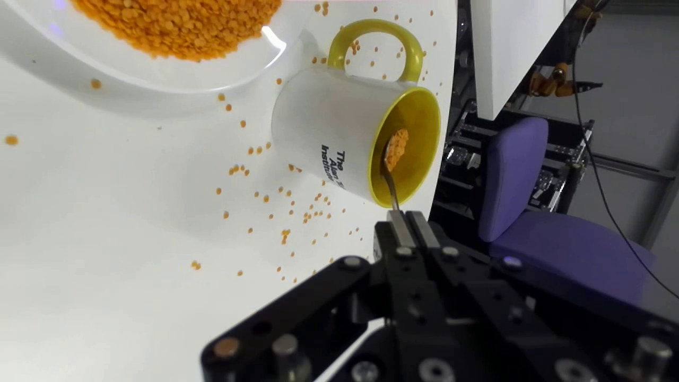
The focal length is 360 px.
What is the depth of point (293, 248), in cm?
33.6
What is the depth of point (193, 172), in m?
0.23
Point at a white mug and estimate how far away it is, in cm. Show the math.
Position in the image: (340, 112)
Edge pixels: (330, 182), (403, 28)
Apparent size = √((403 − 330)² + (182 − 28)²) = 170 px
True size ≈ 10.9 cm
Depth = focal length × true size ÷ apparent size = 360 × 10.9 ÷ 170 = 23.1 cm
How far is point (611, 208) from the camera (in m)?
2.37
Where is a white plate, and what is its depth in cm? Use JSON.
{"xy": [166, 75], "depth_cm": 18.9}
